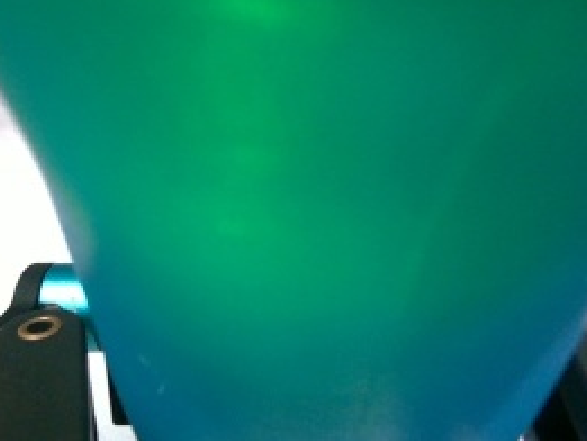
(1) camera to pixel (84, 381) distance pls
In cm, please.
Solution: It's roughly 6.2 centimeters from the lens.
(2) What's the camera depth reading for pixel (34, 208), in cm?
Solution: Roughly 20.9 centimeters.
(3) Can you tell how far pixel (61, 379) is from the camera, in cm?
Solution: Looks like 6.1 centimeters.
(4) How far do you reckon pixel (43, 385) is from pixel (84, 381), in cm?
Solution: The distance is about 0.5 centimeters.
